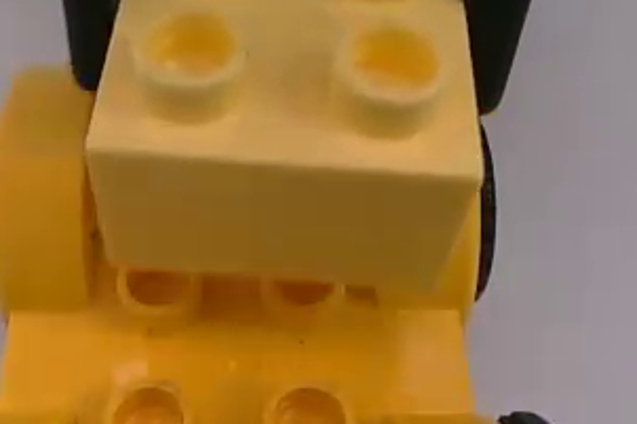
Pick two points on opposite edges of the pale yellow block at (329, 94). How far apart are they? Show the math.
Real span ≈ 3.2 cm
Opposite edges: (103, 82), (473, 102)
Span in pixels = √((473 − 103)² + (102 − 82)²) = 371 px
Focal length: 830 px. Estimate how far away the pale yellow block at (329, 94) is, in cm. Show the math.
Depth = focal length × real span ÷ span in pixels = 830 × 3.2 ÷ 371 = 7.2 cm
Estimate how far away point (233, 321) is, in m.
0.094
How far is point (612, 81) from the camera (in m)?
0.139
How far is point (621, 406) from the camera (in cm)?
10.7
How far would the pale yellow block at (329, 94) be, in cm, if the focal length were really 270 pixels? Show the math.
Depth = focal length × real span ÷ span in pixels = 270 × 3.2 ÷ 371 = 2.3 cm
